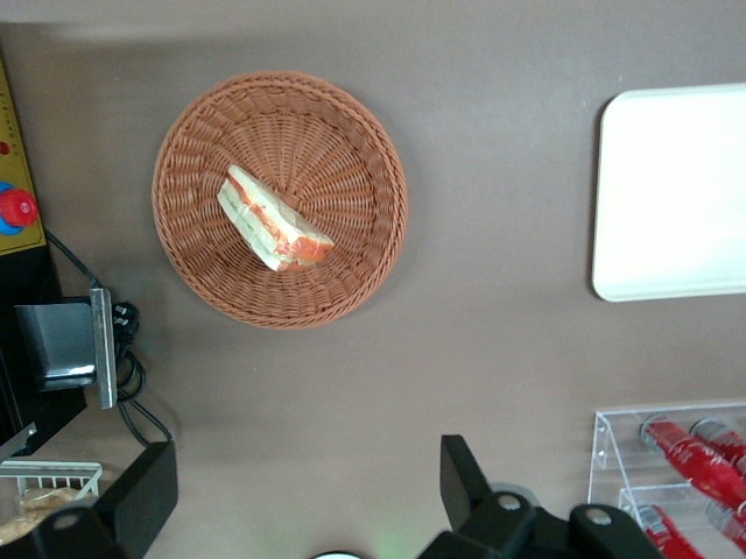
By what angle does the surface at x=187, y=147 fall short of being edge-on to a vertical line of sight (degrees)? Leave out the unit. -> 31
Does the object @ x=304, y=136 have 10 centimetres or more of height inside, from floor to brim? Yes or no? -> no
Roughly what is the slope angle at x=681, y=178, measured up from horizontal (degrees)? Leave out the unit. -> 1
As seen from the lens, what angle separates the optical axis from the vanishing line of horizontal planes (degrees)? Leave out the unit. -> 78
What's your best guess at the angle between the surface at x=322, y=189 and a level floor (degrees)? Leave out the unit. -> 0
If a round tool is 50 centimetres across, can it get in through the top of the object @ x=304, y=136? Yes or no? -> no
